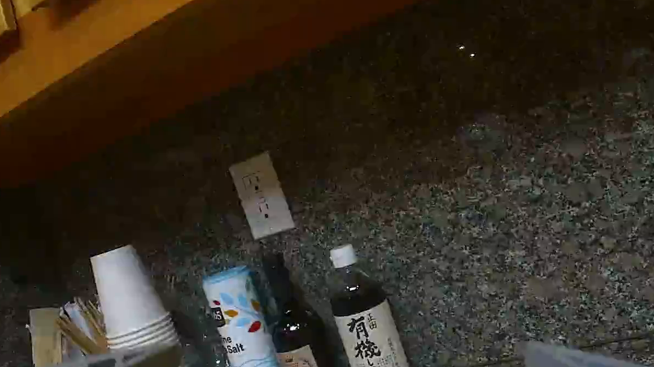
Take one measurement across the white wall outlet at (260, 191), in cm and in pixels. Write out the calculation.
Real span ≈ 10.9 cm
Edge pixels: (248, 159), (275, 233)
Span in the image = √((275 − 248)² + (233 − 159)²) = 79 px
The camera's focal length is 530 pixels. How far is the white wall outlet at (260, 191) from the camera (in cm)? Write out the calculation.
Distance = focal length × real span ÷ span in the image = 530 × 10.9 ÷ 79 = 73.1 cm
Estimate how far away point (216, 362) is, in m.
0.817
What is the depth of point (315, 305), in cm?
73.7
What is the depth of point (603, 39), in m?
0.558
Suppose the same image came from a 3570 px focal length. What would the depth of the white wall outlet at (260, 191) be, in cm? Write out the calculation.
Distance = focal length × real span ÷ span in the image = 3570 × 10.9 ÷ 79 = 492.6 cm
